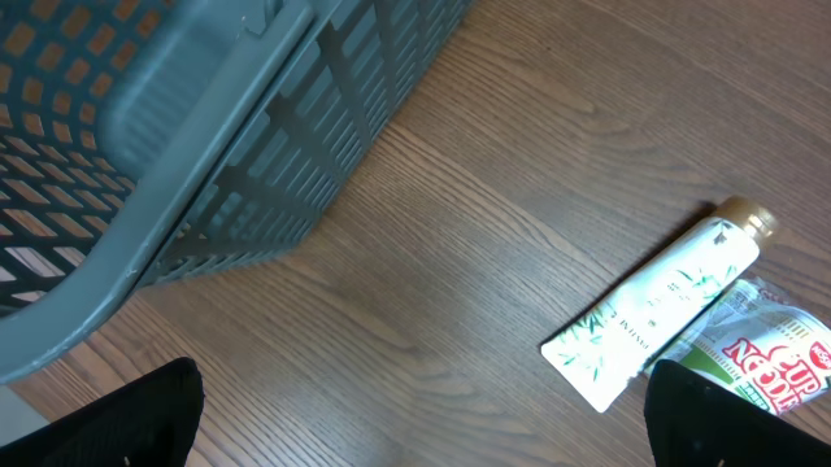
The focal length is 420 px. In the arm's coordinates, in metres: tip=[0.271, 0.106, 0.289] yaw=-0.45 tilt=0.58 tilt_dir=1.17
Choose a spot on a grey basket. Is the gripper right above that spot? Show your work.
Grey basket: at (183, 151)
Where the gripper would land: (425, 309)
Gap right in the image: about -0.078 m
Gap up in the image: about 0.065 m
Image right, in the arm's axes = (cos(yaw), sin(yaw)) = (cos(-0.45), sin(-0.45)) = (0.900, -0.435)
Image up, in the arm's axes = (-sin(yaw), cos(yaw)) = (0.435, 0.900)
Move = gap right * image right + gap up * image up = -0.078 * (0.900, -0.435) + 0.065 * (0.435, 0.900) = (-0.042, 0.092) m
New position = tip + move = (0.271, 0.106) + (-0.042, 0.092) = (0.229, 0.198) m
Length of the move = sqrt((-0.042)^2 + 0.092^2) = 0.101 m
Lined up (within 0.02 m)? 0.101 >= 0.02, so no
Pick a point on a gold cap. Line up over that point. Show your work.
Gold cap: at (740, 209)
Where the gripper would land: (425, 309)
Gap right in the image: about 0.262 m
Gap up in the image: about 0.087 m
Image right, in the arm's axes = (cos(yaw), sin(yaw)) = (cos(-0.45), sin(-0.45)) = (0.900, -0.435)
Image up, in the arm's axes = (-sin(yaw), cos(yaw)) = (0.435, 0.900)
Move = gap right * image right + gap up * image up = 0.262 * (0.900, -0.435) + 0.087 * (0.435, 0.900) = (0.274, -0.036) m
New position = tip + move = (0.271, 0.106) + (0.274, -0.036) = (0.545, 0.070) m
Length of the move = sqrt(0.274^2 + (-0.036)^2) = 0.276 m
Lined up already (within 0.02 m)? 0.276 >= 0.02, so no
